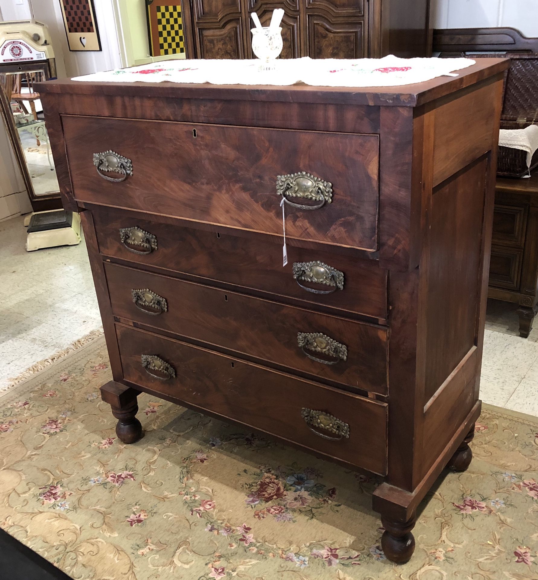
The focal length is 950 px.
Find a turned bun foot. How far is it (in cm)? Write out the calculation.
Position in the image: (123, 410)
Edges: (112, 380), (135, 442)
Size in the image = sqrt((135 - 112)^2 + (442 - 380)^2) = 66 px
True size: about 21.2 cm
Depth = focal length * true size / size in the image = 950 * 21.2 / 66 = 305.2 cm
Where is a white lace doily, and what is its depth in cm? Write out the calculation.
Position in the image: (287, 72)
Edges: (75, 78), (472, 64)
Size in the image = sqrt((472 - 75)^2 + (78 - 64)^2) = 397 px
True size: about 101.7 cm
Depth = focal length * true size / size in the image = 950 * 101.7 / 397 = 243.4 cm
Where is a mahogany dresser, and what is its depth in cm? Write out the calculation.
Position in the image: (337, 285)
Edges: (42, 86), (476, 385)
Size in the image = sqrt((476 - 42)^2 + (385 - 86)^2) = 527 px
True size: about 135.5 cm
Depth = focal length * true size / size in the image = 950 * 135.5 / 527 = 244.3 cm
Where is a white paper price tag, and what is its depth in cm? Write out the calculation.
Position in the image: (284, 232)
Edges: (283, 196), (283, 267)
Size in the image = 267 - 196 = 71 px
True size: about 17.5 cm
Depth = focal length * true size / size in the image = 950 * 17.5 / 71 = 234.2 cm
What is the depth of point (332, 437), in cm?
251.2
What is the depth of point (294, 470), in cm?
287.8
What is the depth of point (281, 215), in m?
2.30
